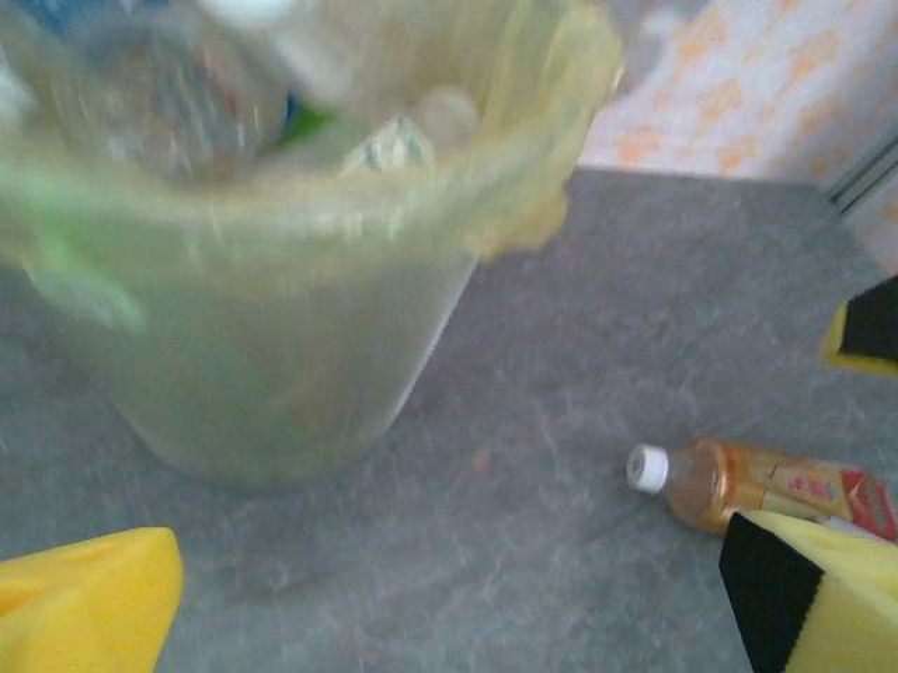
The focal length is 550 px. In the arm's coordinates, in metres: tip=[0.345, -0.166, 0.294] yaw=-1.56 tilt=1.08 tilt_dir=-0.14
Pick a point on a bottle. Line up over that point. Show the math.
Bottle: at (709, 480)
Going straight down, the gripper lands at: (325, 665)
Offset right in the picture: about 0.246 m
Offset up in the picture: about 0.112 m
Picture right, in the arm's axes = (cos(yaw), sin(yaw)) = (cos(-1.56), sin(-1.56)) = (0.011, -1.000)
Picture up, in the arm's axes = (-sin(yaw), cos(yaw)) = (1.000, 0.011)
Move = offset right * picture right + offset up * picture up = 0.246 * (0.011, -1.000) + 0.112 * (1.000, 0.011) = (0.115, -0.245) m
Goal = tip + move = (0.345, -0.166) + (0.115, -0.245) = (0.460, -0.411) m
Length of the move = sqrt(0.115^2 + (-0.245)^2) = 0.271 m
Lined up already (within 0.02 m)? 0.271 >= 0.02, so no
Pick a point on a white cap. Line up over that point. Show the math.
White cap: at (647, 466)
Going straight down, the gripper lands at: (325, 665)
Offset right in the picture: about 0.206 m
Offset up in the picture: about 0.123 m
Picture right, in the arm's axes = (cos(yaw), sin(yaw)) = (cos(-1.56), sin(-1.56)) = (0.011, -1.000)
Picture up, in the arm's axes = (-sin(yaw), cos(yaw)) = (1.000, 0.011)
Move = offset right * picture right + offset up * picture up = 0.206 * (0.011, -1.000) + 0.123 * (1.000, 0.011) = (0.125, -0.205) m
Goal = tip + move = (0.345, -0.166) + (0.125, -0.205) = (0.470, -0.371) m
Length of the move = sqrt(0.125^2 + (-0.205)^2) = 0.240 m
Lined up already (within 0.02 m)? 0.240 >= 0.02, so no
